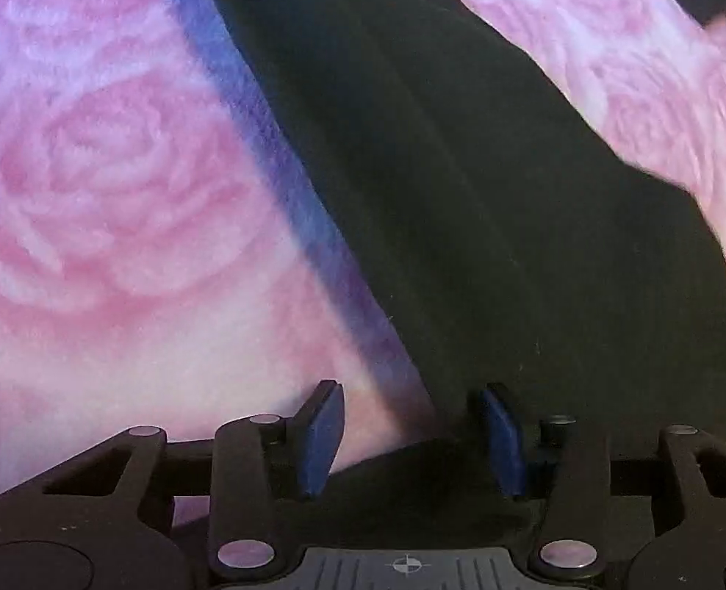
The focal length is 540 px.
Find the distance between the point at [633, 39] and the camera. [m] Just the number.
0.263

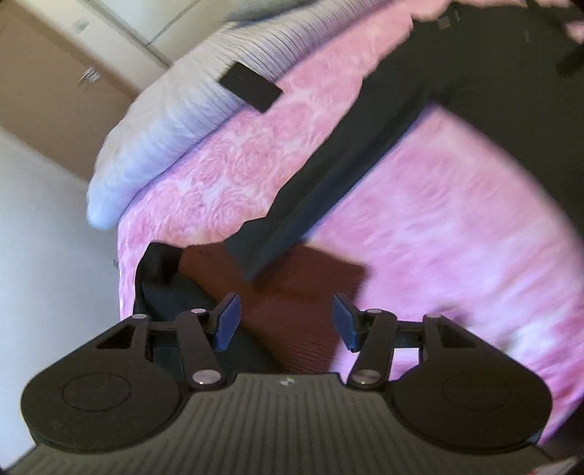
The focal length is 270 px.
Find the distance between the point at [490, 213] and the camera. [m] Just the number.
0.258

